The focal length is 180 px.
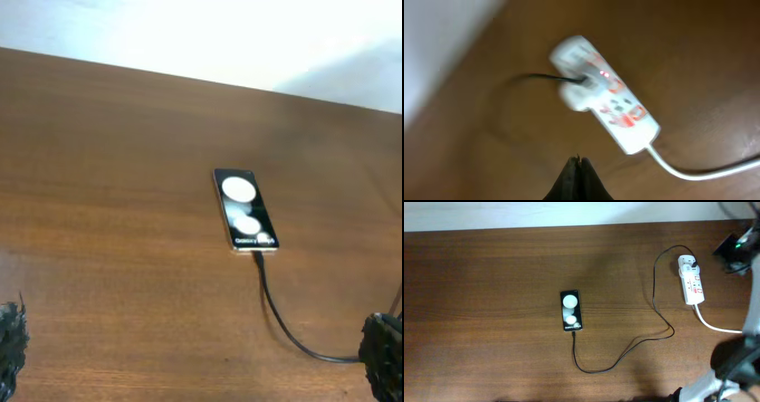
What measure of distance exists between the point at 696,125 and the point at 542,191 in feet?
1.03

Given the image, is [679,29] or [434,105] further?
[434,105]

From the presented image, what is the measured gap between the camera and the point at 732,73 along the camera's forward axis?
0.859 ft

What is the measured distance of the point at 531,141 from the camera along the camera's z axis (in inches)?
14.57

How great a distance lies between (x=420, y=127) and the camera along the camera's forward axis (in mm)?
475

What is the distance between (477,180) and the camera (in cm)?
42.2

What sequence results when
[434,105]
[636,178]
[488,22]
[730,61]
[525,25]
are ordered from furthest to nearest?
[434,105], [488,22], [525,25], [636,178], [730,61]

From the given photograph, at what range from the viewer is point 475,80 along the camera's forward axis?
1.339 feet

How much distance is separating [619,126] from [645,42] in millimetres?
144

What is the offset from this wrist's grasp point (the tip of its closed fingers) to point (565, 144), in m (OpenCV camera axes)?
(-0.029, 0.051, 0.253)

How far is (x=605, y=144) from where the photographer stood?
32.5cm

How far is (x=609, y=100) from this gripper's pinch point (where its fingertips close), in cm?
20.3

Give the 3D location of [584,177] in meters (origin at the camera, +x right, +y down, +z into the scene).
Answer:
(0.002, 0.031, 0.071)

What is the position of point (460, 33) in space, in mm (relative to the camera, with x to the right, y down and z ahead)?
(-255, -139, 379)

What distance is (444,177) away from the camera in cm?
45.6

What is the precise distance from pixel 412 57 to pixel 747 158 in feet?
1.99

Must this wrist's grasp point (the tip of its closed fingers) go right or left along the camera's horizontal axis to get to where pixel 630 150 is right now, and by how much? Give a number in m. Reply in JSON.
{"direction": "right", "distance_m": 0.081}

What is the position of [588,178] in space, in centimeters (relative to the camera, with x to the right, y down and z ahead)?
(0.3, 3.0, 6.8)

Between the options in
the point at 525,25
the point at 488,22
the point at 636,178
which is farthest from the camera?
the point at 488,22

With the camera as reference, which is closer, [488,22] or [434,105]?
[488,22]

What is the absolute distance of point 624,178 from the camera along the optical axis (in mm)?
317

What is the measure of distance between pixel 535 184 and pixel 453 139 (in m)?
0.24

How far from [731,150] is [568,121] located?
0.858ft

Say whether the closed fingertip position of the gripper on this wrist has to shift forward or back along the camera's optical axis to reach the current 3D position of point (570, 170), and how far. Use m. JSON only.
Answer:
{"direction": "back", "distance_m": 0.019}

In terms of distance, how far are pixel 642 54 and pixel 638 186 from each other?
0.23 metres

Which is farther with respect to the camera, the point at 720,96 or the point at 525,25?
the point at 525,25

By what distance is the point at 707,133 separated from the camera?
27.5 centimetres
